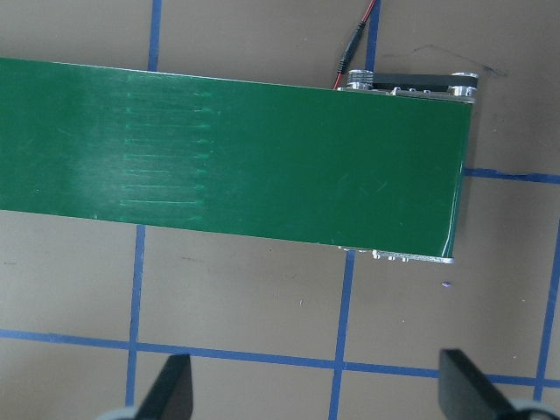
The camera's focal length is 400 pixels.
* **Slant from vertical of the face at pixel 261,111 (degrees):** 90
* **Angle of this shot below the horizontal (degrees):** 85
